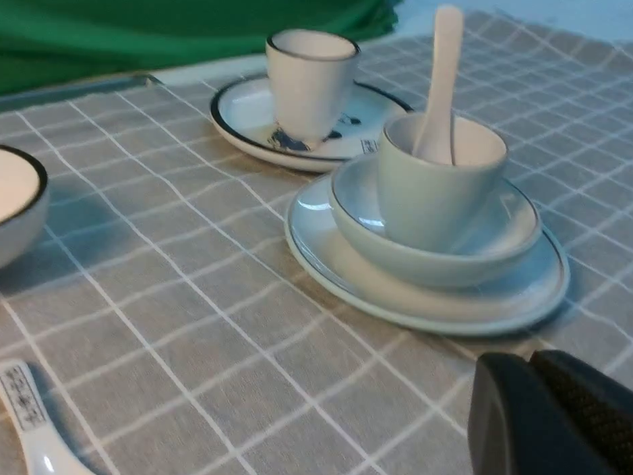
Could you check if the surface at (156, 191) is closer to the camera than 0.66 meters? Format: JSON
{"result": true}
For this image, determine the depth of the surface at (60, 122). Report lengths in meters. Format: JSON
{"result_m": 0.521}
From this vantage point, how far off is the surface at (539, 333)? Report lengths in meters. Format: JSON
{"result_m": 0.370}
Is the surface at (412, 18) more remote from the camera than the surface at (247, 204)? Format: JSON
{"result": true}
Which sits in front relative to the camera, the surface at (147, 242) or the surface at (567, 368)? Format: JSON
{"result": "surface at (567, 368)"}
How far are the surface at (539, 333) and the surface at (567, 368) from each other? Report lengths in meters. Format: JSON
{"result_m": 0.279}
